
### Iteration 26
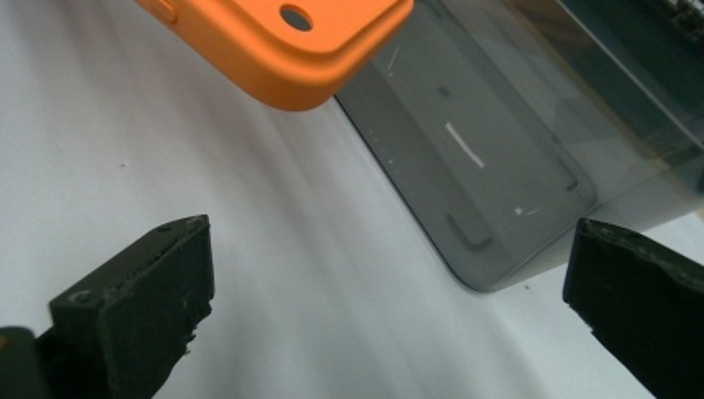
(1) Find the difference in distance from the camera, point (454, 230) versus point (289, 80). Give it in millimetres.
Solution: 104 mm.
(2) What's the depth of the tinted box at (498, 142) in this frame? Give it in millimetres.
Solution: 229 mm.
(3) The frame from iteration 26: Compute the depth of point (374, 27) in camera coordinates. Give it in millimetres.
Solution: 90 mm.

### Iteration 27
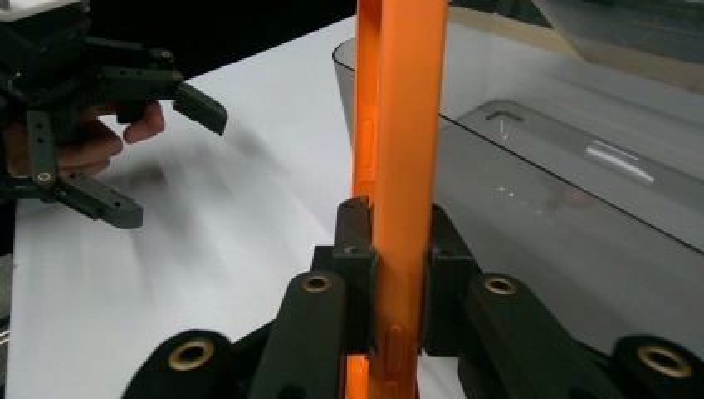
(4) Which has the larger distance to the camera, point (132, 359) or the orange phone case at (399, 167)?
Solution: Point (132, 359).
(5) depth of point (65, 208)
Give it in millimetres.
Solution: 305 mm.
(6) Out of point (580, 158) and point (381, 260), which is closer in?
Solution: Point (381, 260).
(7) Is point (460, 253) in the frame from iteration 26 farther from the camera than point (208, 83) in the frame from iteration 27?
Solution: No.
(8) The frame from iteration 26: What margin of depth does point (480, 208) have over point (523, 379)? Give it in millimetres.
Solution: 40 mm.

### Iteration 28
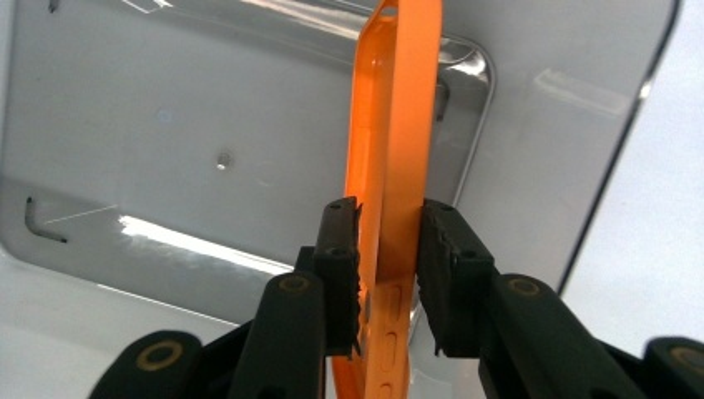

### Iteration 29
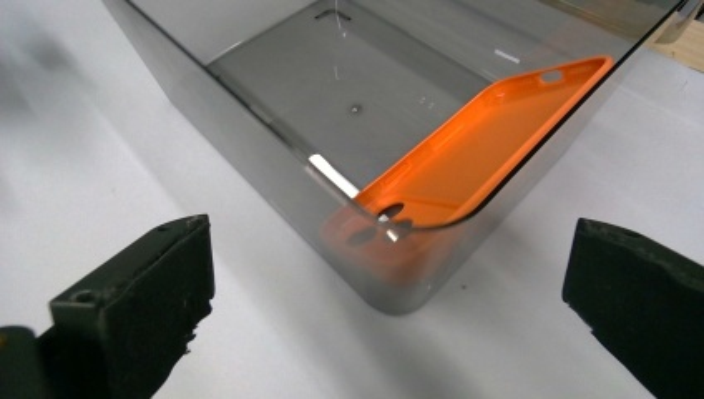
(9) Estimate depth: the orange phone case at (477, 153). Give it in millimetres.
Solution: 187 mm.
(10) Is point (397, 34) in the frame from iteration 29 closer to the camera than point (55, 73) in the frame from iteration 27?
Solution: No.
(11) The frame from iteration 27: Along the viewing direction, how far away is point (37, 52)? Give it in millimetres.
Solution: 189 mm.
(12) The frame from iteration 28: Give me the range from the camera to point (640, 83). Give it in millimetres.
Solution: 157 mm.
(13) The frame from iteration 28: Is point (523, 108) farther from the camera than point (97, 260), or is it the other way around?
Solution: Point (97, 260).
